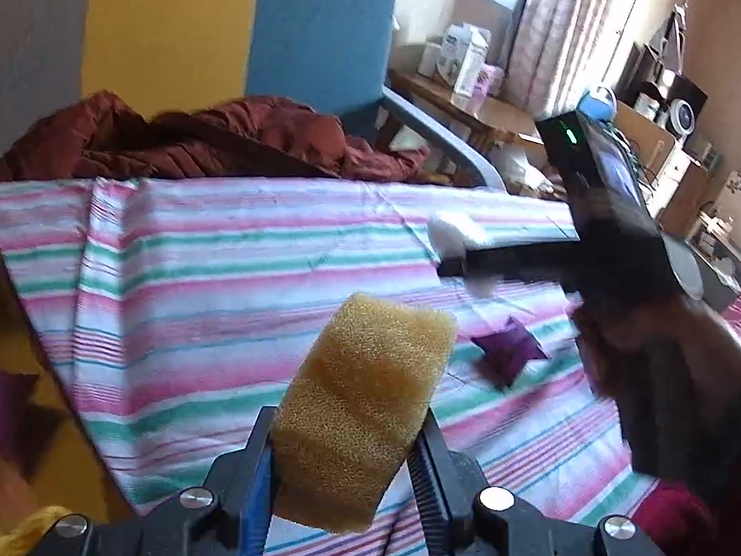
The width across the yellow sponge at pixel (365, 410) works out to 3.6 centimetres.
In this image, the depth of the striped bed at pixel (286, 252) is roughly 40.1 centimetres.
